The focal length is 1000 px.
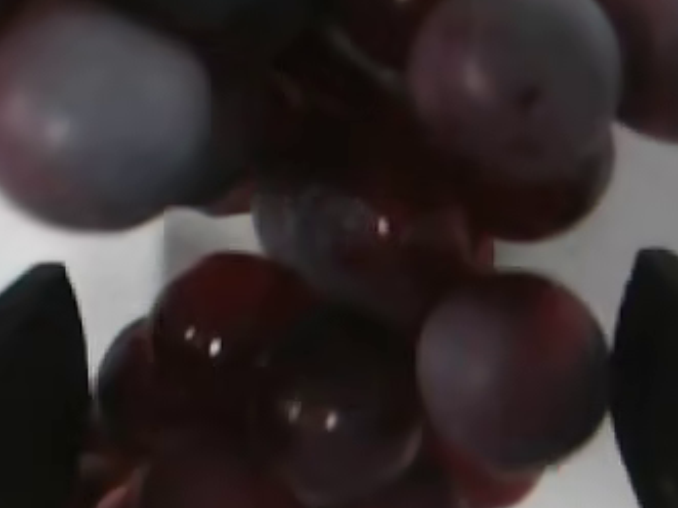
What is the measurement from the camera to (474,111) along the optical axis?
0.07 m

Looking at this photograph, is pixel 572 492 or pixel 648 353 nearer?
pixel 648 353

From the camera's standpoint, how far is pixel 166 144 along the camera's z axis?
0.202 ft

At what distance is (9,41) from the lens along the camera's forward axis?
0.199ft

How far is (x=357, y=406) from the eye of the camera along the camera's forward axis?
8.6 centimetres

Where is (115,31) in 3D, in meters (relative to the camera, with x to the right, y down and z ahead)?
(-0.014, -0.013, 0.060)

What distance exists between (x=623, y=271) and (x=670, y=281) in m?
0.03

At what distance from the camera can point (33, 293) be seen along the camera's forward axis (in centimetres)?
11.1

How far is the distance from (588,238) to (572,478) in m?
0.04

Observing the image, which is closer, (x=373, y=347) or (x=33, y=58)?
(x=33, y=58)

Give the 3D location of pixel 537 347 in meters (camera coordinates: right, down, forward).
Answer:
(0.015, 0.007, 0.079)

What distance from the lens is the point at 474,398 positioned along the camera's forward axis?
79 mm

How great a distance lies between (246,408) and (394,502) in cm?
1.6

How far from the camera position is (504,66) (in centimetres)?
6.8

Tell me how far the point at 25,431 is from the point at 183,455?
21 mm

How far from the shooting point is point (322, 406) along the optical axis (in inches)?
3.38

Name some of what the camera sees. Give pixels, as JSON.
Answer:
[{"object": "grapes", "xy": [318, 91]}]

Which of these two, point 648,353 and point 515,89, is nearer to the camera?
point 515,89
